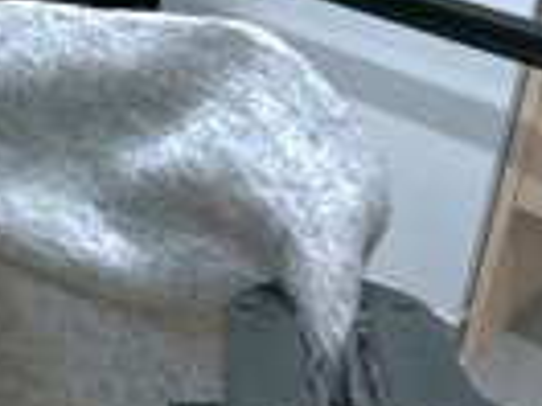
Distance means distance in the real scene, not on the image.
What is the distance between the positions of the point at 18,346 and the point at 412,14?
955mm

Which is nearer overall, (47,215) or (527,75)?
(47,215)

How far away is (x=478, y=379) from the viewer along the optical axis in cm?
154.9

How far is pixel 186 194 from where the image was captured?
10.7 centimetres

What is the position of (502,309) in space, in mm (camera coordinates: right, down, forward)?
(422, 197, 1629)

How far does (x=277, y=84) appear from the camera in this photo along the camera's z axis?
3.96 inches

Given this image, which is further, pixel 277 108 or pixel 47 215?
pixel 47 215

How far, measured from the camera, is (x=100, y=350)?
13.7 cm

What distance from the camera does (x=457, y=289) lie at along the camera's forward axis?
5.069ft

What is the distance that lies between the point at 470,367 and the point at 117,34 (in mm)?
1551

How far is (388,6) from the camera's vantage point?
107.8 cm

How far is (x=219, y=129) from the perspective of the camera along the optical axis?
10.2 cm

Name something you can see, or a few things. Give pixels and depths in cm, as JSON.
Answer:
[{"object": "fabric", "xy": [55, 239], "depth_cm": 12.2}]

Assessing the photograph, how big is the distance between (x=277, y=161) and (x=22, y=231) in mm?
45

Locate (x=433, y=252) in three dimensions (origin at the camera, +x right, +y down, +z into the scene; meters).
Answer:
(0.280, 0.088, 1.555)

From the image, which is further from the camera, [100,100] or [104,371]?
[104,371]

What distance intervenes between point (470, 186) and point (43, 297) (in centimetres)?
136.6

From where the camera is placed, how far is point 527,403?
1.50m
